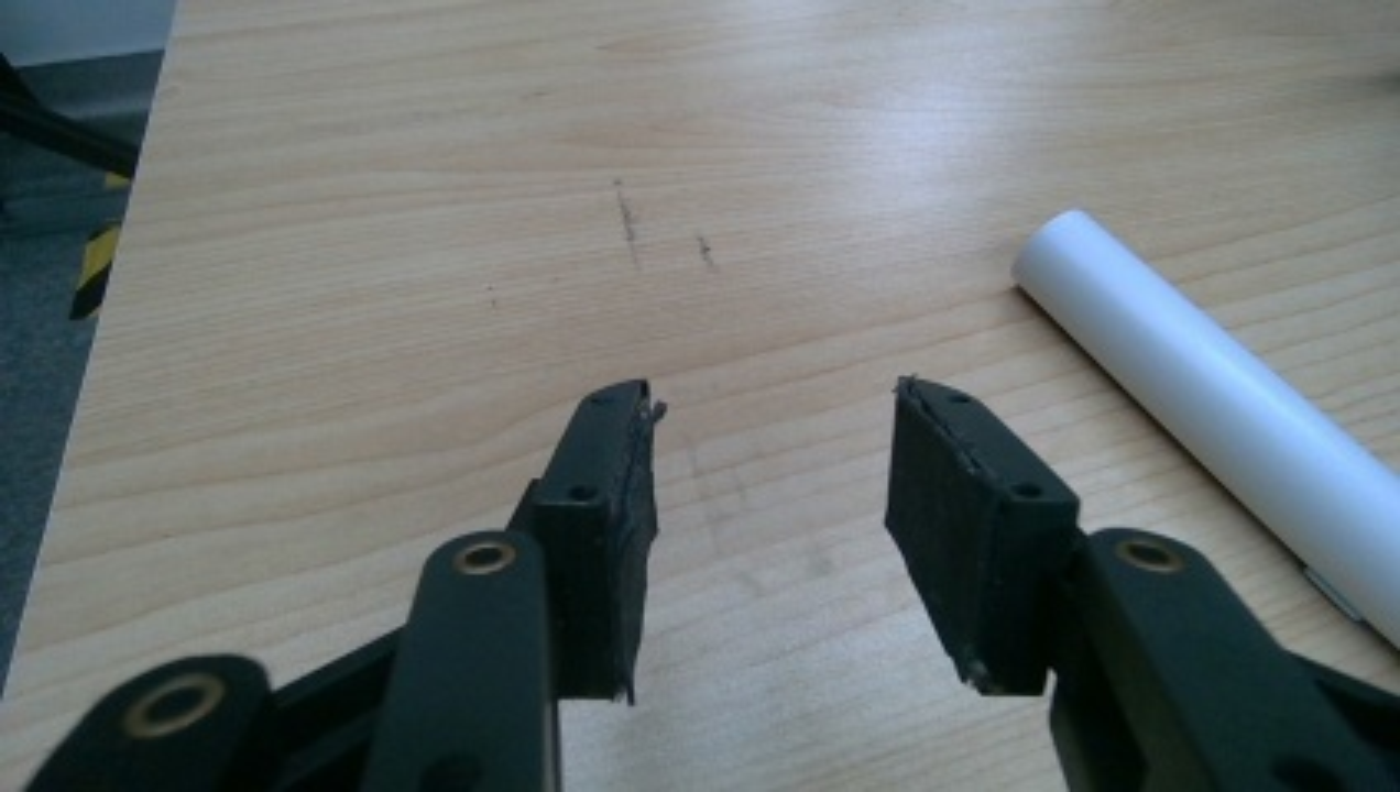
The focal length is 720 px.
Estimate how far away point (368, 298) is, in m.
0.205
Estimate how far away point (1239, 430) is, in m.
0.164
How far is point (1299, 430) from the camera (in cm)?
15.9
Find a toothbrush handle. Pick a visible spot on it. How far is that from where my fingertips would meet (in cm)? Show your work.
Where the fingertips would meet: pixel (761, 443), depth ≈ 11.4 cm
Toothbrush handle: pixel (1220, 410), depth ≈ 16.6 cm
Ahead = object depth − fingertip depth = 16.6 − 11.4 = 5.2 cm
Right of the fingertips ≈ 11.2 cm
Down from the fingertips ≈ -0.4 cm
Straight-line distance = √(ahead² + right² + down²) = √(5.2² + 11.2² + (-0.4)²) = 12.4 cm
